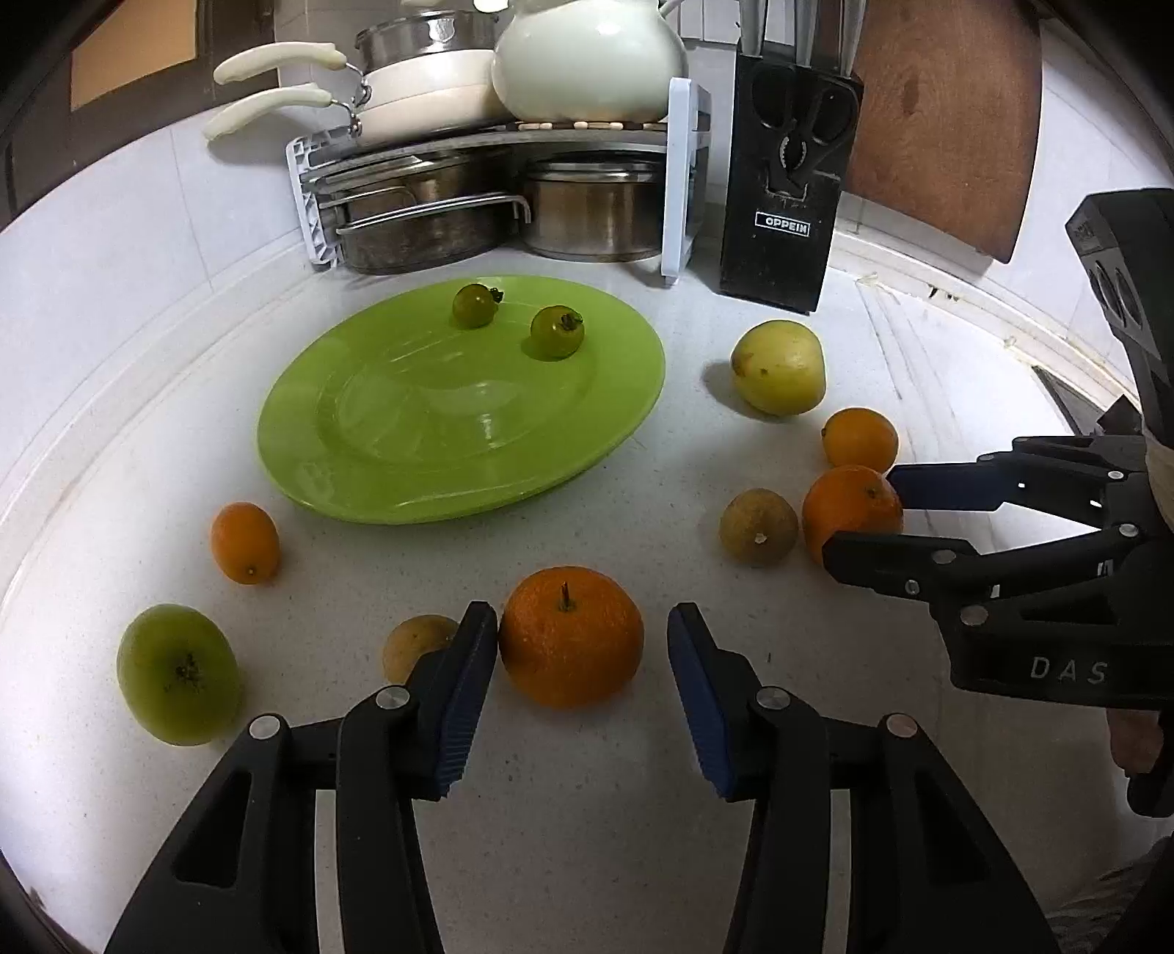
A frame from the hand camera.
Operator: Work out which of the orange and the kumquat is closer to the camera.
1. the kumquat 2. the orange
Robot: 2
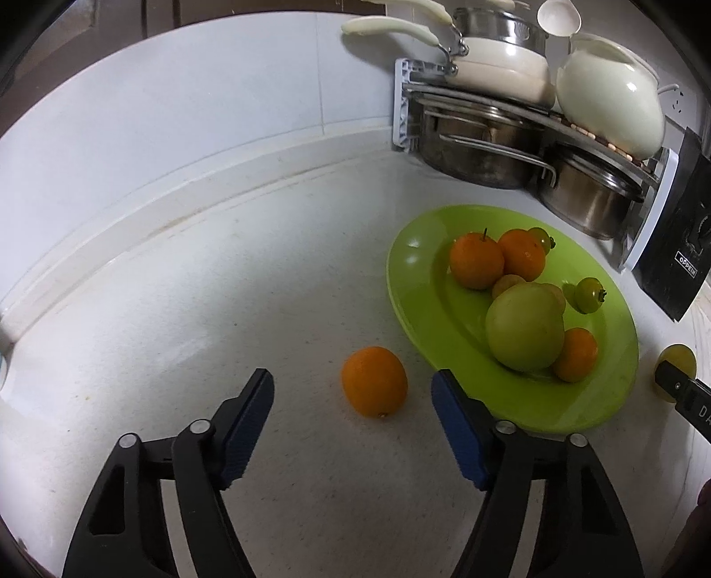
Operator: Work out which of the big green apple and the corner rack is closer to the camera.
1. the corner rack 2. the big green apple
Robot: 2
